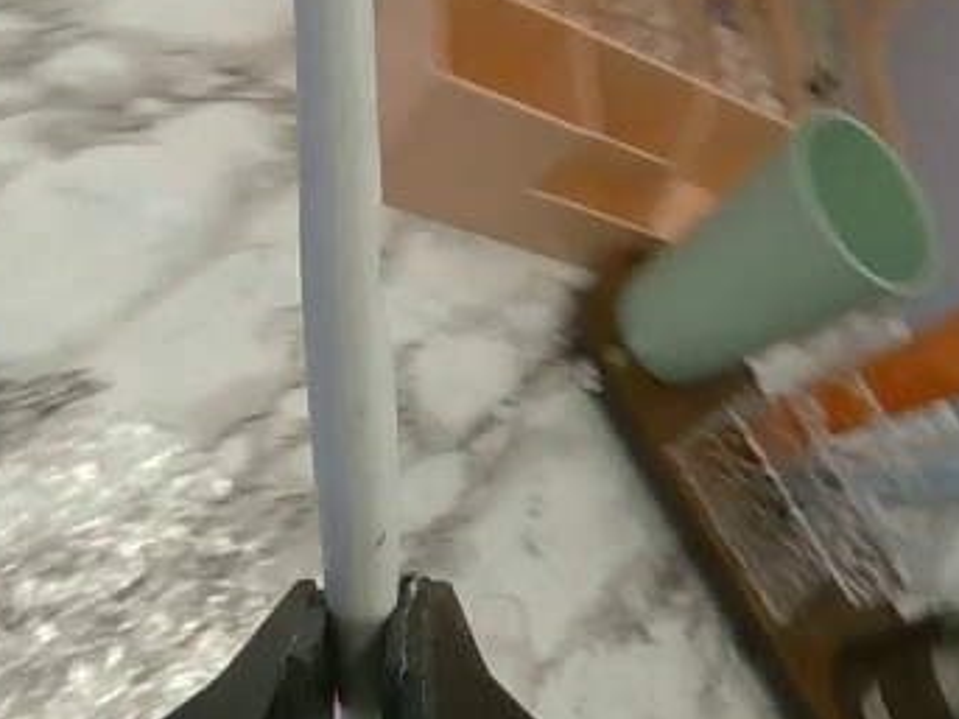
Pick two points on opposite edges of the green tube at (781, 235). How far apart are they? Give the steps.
Physical size ≈ 14.0 cm
Endpoints: (618, 299), (915, 184)
Size in the image = √((915 - 618)² + (299 - 184)²) = 318 px
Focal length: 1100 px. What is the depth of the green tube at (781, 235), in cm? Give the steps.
Depth = focal length · physical size / size in the image = 1100 · 14.0 / 318 = 48.4 cm
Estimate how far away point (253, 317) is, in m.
0.46
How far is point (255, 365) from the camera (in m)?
0.45
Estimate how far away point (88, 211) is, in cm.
43.7
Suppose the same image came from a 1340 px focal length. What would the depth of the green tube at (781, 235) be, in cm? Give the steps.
Depth = focal length · physical size / size in the image = 1340 · 14.0 / 318 = 59.0 cm
